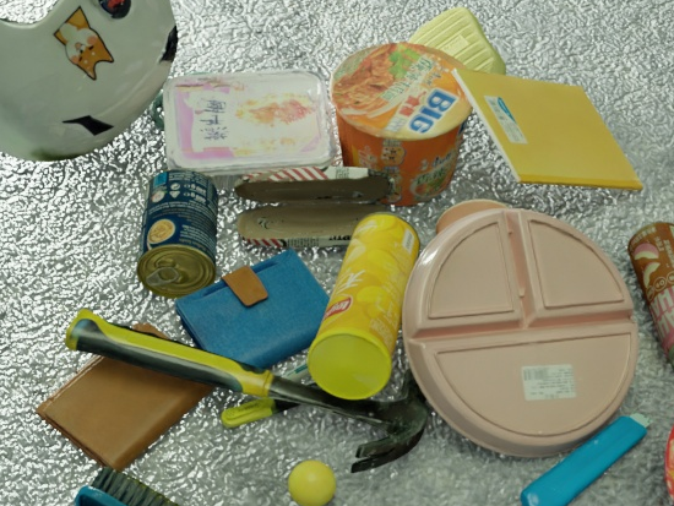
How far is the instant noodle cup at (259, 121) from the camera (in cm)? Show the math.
Edge pixels: (163, 133), (331, 119)
True span ≈ 17.7 cm
Apparent span = √((331 − 163)² + (133 − 119)²) = 169 px
Focal length ≈ 1120 px
Depth = focal length × true span ÷ apparent span = 1120 × 17.7 ÷ 169 = 117.3 cm
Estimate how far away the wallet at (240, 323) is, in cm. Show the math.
Edge pixels: (196, 346), (323, 288)
True span ≈ 13.2 cm
Apparent span = √((323 − 196)² + (346 − 288)²) = 140 px
Depth = focal length × true span ÷ apparent span = 1120 × 13.2 ÷ 140 = 105.6 cm
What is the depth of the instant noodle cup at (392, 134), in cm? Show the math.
Edge pixels: (401, 42), (401, 205)
True span ≈ 17.0 cm
Apparent span = 205 − 42 = 163 px
Depth = focal length × true span ÷ apparent span = 1120 × 17.0 ÷ 163 = 116.8 cm
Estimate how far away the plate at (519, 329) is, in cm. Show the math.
Edge pixels: (519, 208), (519, 456)
True span ≈ 22.0 cm
Apparent span = 456 − 208 = 248 px
Depth = focal length × true span ÷ apparent span = 1120 × 22.0 ÷ 248 = 99.4 cm
